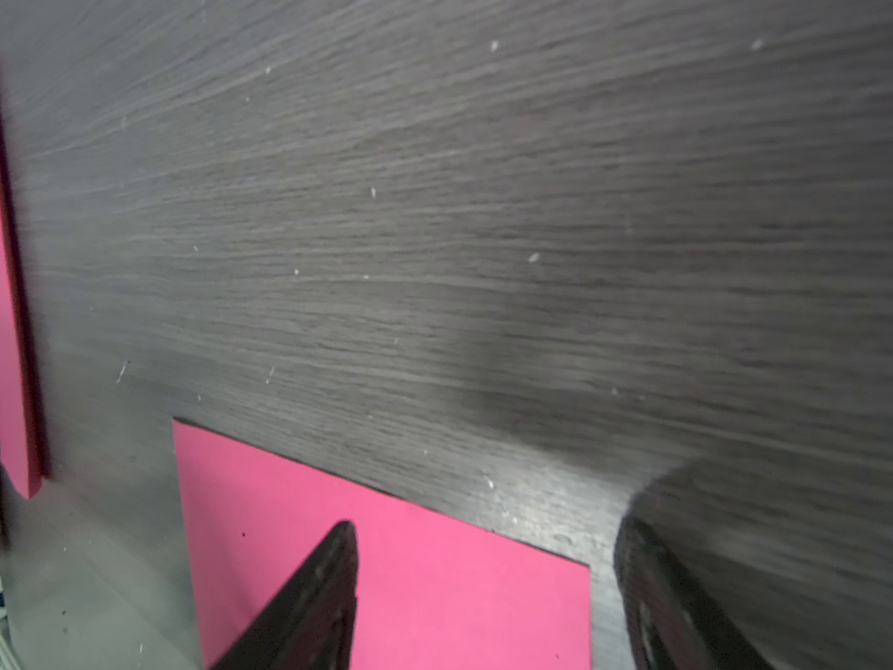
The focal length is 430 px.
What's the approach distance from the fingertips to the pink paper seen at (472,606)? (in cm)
1.2
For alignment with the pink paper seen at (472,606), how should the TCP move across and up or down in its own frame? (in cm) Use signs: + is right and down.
[-0.9, 4.3]
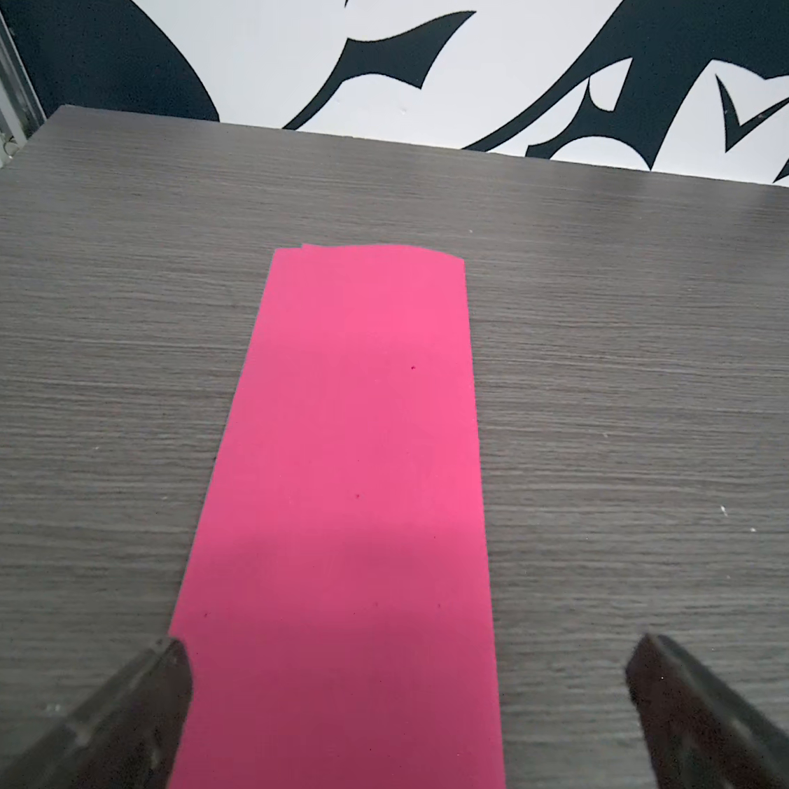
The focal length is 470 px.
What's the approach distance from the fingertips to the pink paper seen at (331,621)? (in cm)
4.4
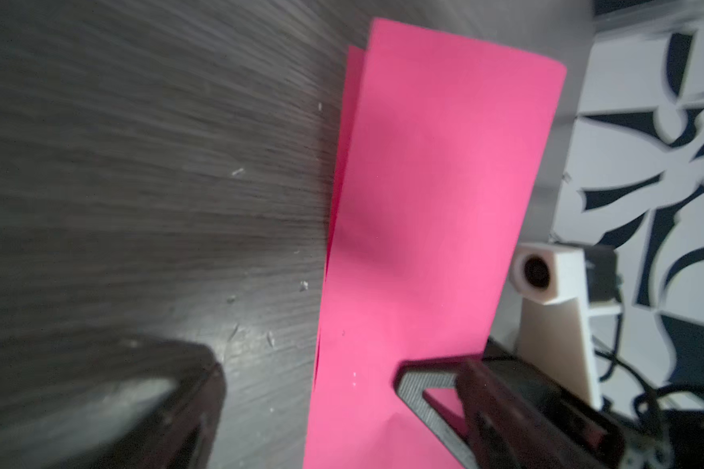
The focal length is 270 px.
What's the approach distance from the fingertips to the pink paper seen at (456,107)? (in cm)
5.8
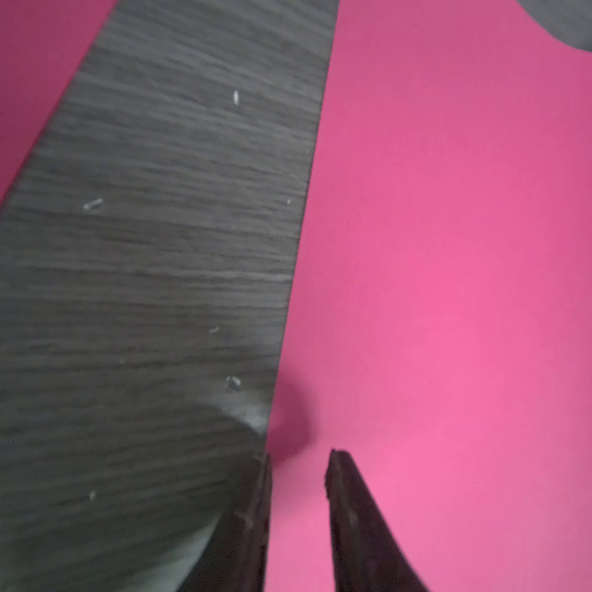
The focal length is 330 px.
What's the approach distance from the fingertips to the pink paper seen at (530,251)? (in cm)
5.6
